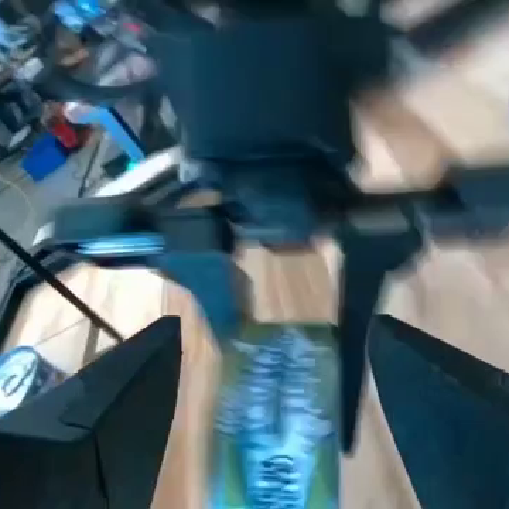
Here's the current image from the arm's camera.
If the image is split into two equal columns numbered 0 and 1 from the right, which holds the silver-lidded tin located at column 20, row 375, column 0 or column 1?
column 1
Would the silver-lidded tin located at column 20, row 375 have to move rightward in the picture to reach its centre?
yes
